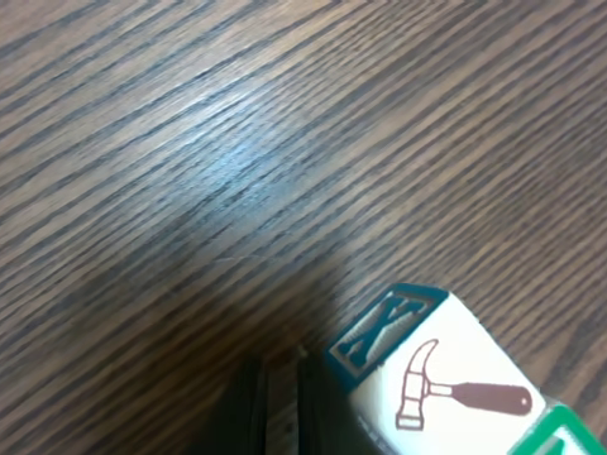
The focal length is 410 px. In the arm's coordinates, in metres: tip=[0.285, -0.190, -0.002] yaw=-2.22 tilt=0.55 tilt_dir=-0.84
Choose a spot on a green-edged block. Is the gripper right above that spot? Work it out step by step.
Green-edged block: at (567, 435)
Where the gripper would land: (270, 364)
Error right in the picture ≈ 0.054 m
Error up in the picture ≈ -0.007 m
Picture right, in the arm's axes = (cos(yaw), sin(yaw)) = (cos(-2.22), sin(-2.22)) = (-0.605, -0.797)
Picture up, in the arm's axes = (-sin(yaw), cos(yaw)) = (0.797, -0.605)
Move = error right × picture right + error up × picture up = 0.054 × (-0.605, -0.797) + (-0.007) × (0.797, -0.605) = (-0.038, -0.039) m
New position = tip + move = (0.285, -0.190) + (-0.038, -0.039) = (0.247, -0.229) m
Length of the move = √((-0.038)² + (-0.039)²) = 0.054 m
Lined up (within 0.02 m)? 0.054 ≥ 0.02, so no
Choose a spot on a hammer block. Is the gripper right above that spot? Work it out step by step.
Hammer block: at (436, 378)
Where the gripper would land: (270, 364)
Error right in the picture ≈ 0.028 m
Error up in the picture ≈ 0.004 m
Picture right, in the arm's axes = (cos(yaw), sin(yaw)) = (cos(-2.22), sin(-2.22)) = (-0.605, -0.797)
Picture up, in the arm's axes = (-sin(yaw), cos(yaw)) = (0.797, -0.605)
Move = error right × picture right + error up × picture up = 0.028 × (-0.605, -0.797) + 0.004 × (0.797, -0.605) = (-0.014, -0.025) m
New position = tip + move = (0.285, -0.190) + (-0.014, -0.025) = (0.271, -0.215) m
Length of the move = √((-0.014)² + (-0.025)²) = 0.029 m
Lined up (within 0.02 m)? 0.029 ≥ 0.02, so no
